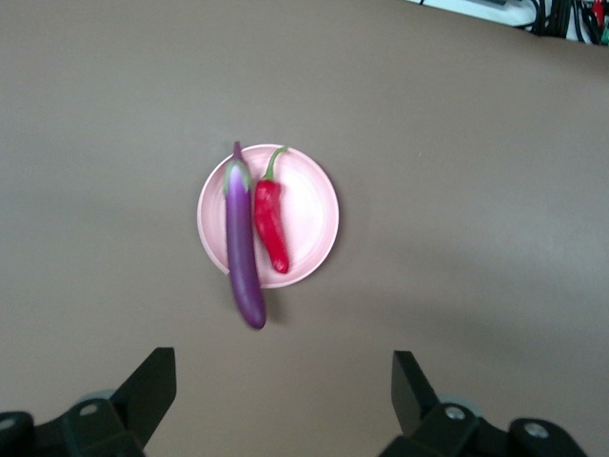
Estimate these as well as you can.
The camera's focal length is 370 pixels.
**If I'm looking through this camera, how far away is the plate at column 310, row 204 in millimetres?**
about 525 mm

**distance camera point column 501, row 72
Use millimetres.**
about 495 mm

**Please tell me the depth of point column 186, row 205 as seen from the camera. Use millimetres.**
about 551 mm

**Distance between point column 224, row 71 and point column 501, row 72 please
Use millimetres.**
about 386 mm

